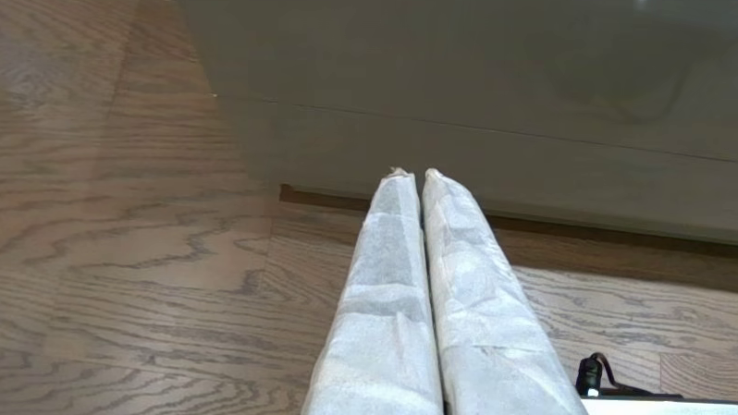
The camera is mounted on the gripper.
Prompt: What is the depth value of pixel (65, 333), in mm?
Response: 902 mm

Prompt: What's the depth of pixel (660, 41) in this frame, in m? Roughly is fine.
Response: 0.46 m

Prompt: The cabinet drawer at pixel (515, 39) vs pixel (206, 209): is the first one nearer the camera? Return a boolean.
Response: True

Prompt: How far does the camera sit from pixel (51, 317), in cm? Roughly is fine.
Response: 91 cm

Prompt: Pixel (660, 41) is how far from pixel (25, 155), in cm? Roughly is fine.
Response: 94 cm

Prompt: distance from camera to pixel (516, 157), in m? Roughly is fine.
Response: 0.71 m

